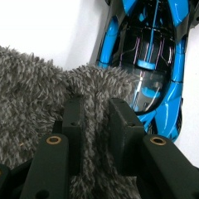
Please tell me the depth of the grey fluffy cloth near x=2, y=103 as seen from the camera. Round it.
9 centimeters
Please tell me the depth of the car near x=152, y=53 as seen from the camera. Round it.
14 centimeters
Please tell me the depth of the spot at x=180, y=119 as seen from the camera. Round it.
12 centimeters
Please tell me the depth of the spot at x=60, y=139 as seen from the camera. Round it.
7 centimeters
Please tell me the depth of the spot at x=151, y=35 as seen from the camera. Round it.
14 centimeters
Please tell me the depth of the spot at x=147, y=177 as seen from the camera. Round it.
7 centimeters
